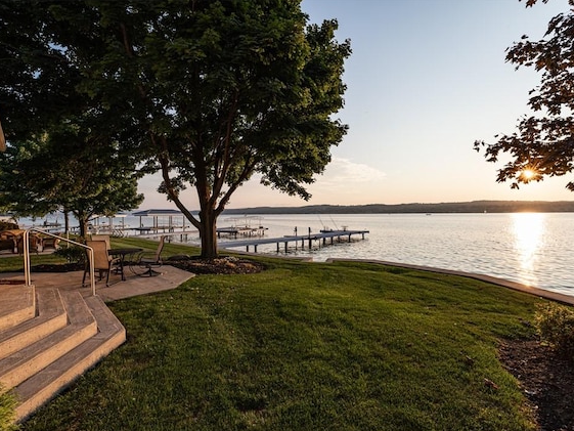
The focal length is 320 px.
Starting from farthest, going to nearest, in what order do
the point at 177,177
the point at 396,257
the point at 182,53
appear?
the point at 396,257
the point at 177,177
the point at 182,53

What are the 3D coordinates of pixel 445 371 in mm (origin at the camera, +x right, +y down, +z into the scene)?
(2117, 2085, 4347)

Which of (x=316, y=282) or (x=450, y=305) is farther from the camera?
(x=316, y=282)

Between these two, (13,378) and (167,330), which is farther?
(167,330)

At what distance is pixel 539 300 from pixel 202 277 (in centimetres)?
960

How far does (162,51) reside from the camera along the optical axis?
7723 millimetres

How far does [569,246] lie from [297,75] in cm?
3840

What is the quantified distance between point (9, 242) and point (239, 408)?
1734 cm

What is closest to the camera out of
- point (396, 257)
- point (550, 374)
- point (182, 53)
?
point (550, 374)

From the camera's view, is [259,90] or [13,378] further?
[259,90]

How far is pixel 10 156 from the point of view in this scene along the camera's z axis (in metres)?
19.0

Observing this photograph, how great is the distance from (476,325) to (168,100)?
32.6 ft

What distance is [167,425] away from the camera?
297cm

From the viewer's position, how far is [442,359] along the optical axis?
4653mm

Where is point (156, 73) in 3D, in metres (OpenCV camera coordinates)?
(-3.38, -3.66, 8.01)

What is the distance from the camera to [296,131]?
9163 millimetres

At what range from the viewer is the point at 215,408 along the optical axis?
3.28m

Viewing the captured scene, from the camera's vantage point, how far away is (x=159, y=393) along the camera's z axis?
3.45 metres

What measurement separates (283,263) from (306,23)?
349 inches

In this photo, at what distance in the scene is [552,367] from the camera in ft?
15.9

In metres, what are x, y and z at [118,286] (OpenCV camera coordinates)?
(-4.22, 1.76, 7.70)

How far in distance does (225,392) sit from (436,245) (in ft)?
112

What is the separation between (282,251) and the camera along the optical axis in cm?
3241
